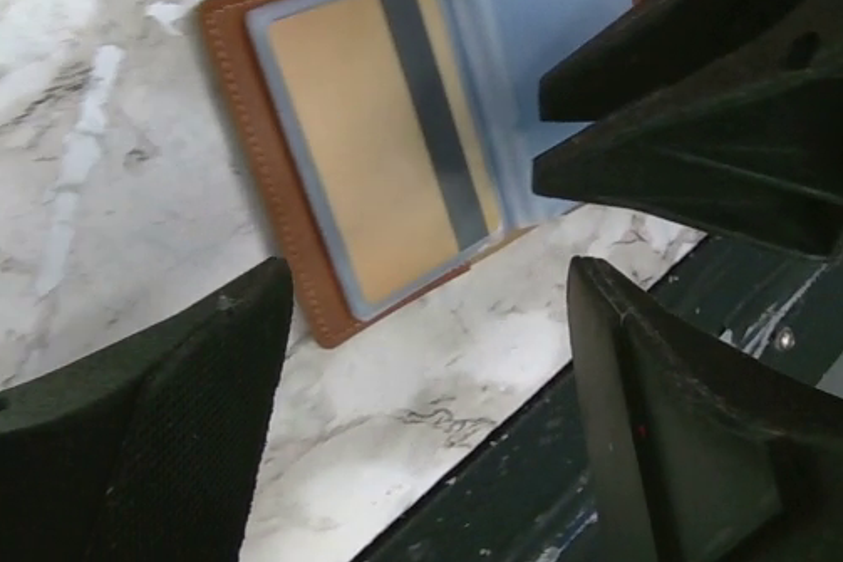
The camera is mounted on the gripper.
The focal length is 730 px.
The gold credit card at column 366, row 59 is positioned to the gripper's left.
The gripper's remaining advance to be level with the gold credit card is 0.078m.
